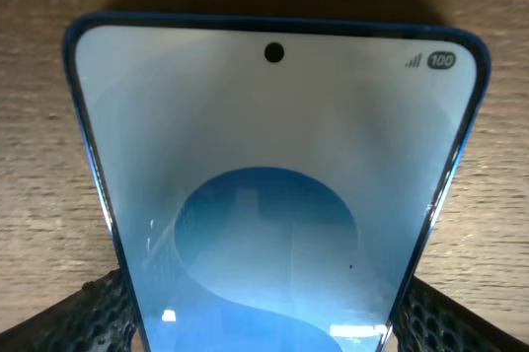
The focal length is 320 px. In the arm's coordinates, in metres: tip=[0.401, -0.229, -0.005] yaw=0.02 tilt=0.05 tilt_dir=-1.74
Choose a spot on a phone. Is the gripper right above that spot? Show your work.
Phone: pixel (275, 128)
Where the gripper would land: (267, 288)
Error right in the picture ≈ 0.002 m
Error up in the picture ≈ 0.053 m
Picture right, in the arm's axes = (cos(yaw), sin(yaw)) = (cos(0.02), sin(0.02)) = (1.000, 0.020)
Picture up, in the arm's axes = (-sin(yaw), cos(yaw)) = (-0.020, 1.000)
Move = error right × picture right + error up × picture up = 0.002 × (1.000, 0.020) + 0.053 × (-0.020, 1.000) = (0.001, 0.053) m
New position = tip + move = (0.401, -0.229) + (0.001, 0.053) = (0.402, -0.176) m
Length of the move = √(0.001² + 0.053²) = 0.053 m
Lined up (within 0.02 m)? 0.053 ≥ 0.02, so no
